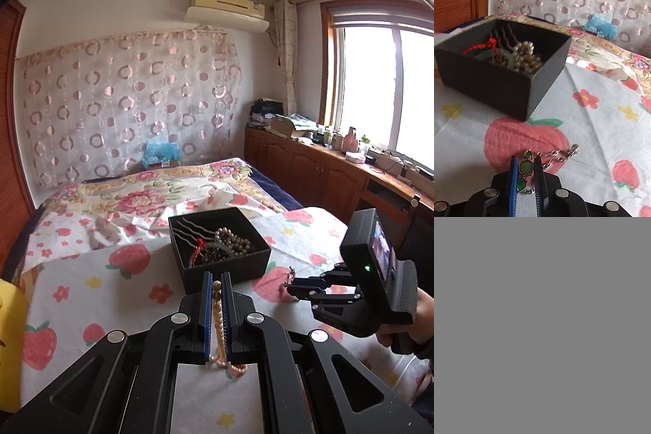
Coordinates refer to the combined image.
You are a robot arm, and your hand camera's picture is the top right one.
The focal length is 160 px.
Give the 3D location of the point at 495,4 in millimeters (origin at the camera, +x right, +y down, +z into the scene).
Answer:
(-614, -1482, 1875)

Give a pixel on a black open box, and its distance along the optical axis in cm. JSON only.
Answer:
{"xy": [485, 81], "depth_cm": 14.6}

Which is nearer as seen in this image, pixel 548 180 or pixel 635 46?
pixel 548 180

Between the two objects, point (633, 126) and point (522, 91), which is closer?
point (522, 91)

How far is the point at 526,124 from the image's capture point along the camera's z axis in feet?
0.531

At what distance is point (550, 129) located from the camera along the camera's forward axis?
0.163m

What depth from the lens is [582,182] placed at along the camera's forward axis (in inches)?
5.04

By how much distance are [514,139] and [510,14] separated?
55.60 inches

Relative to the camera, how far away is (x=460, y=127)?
14.7 cm

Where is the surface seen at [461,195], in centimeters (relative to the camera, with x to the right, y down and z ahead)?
(-6.2, 6.7, 10.2)

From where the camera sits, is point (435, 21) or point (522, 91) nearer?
point (522, 91)

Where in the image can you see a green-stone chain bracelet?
[525,168]

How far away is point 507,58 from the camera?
191 millimetres

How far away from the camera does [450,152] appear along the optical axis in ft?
0.411

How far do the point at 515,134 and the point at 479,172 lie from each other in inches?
1.98

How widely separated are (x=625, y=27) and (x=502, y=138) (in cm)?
203.0

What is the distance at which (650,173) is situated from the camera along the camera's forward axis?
0.465 feet

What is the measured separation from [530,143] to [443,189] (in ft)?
0.289

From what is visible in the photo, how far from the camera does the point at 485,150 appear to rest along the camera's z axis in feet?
0.441
